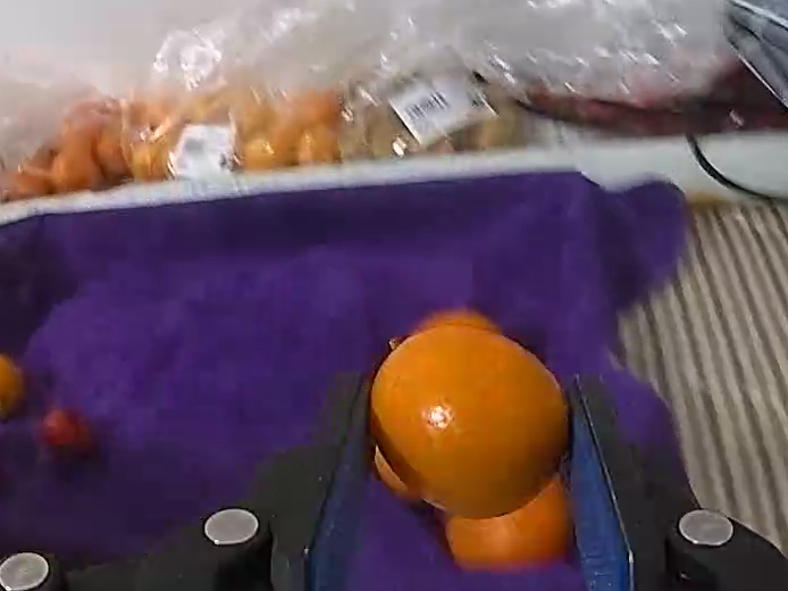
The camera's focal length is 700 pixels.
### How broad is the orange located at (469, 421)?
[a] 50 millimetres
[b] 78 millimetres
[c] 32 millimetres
c

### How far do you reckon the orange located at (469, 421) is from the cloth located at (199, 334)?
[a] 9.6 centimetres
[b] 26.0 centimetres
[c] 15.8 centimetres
b

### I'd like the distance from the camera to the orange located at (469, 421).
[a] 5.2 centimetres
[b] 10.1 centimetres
b

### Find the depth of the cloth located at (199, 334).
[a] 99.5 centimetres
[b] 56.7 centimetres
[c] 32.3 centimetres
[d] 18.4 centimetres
c

